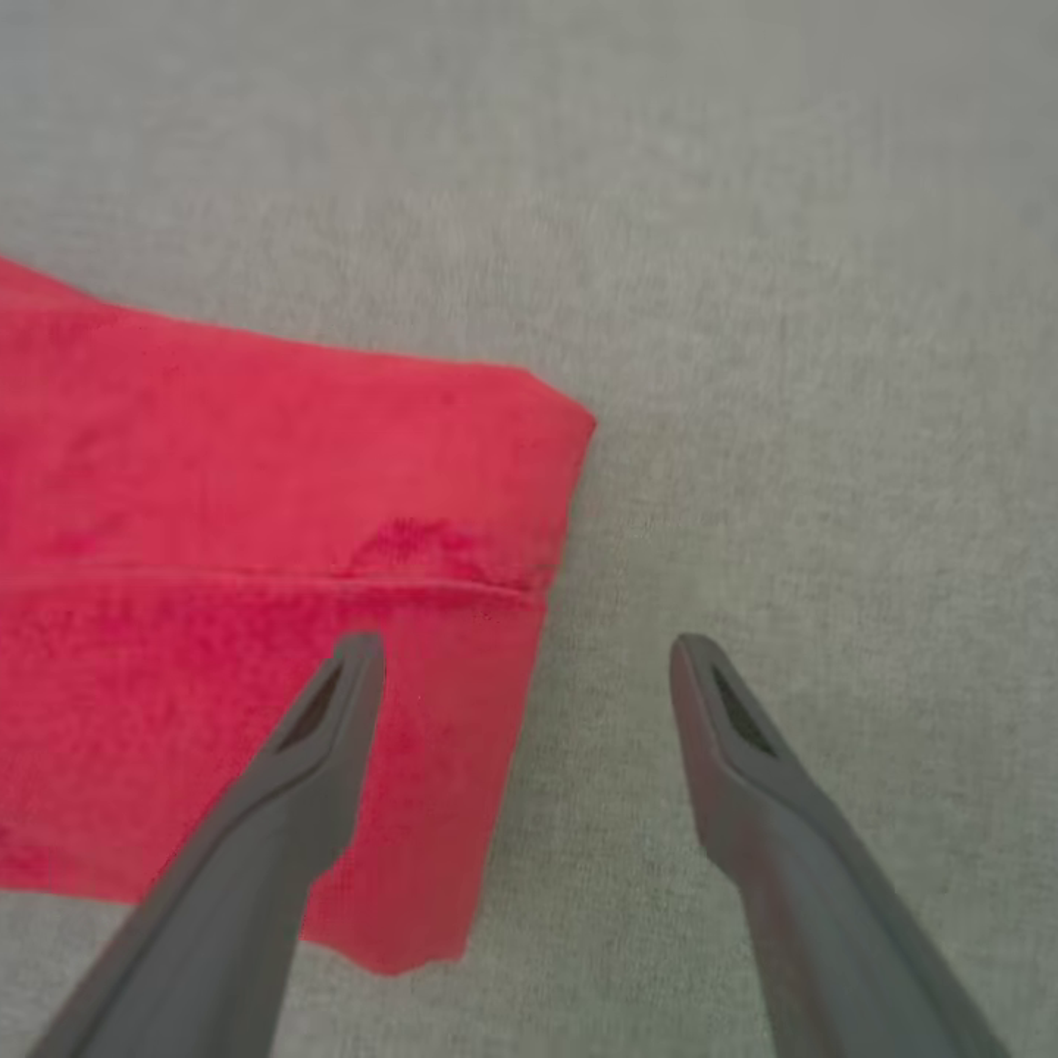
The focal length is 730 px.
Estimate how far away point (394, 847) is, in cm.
13.7
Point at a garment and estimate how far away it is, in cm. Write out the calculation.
Position in the image: (38, 512)
Edges: (48, 890), (141, 312)
Span in pixels = √((141 − 48)² + (890 − 312)²) = 585 px
True span ≈ 13.4 cm
Depth = focal length × true span ÷ span in pixels = 730 × 13.4 ÷ 585 = 16.7 cm
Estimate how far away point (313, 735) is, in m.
0.09
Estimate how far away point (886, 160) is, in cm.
23.2
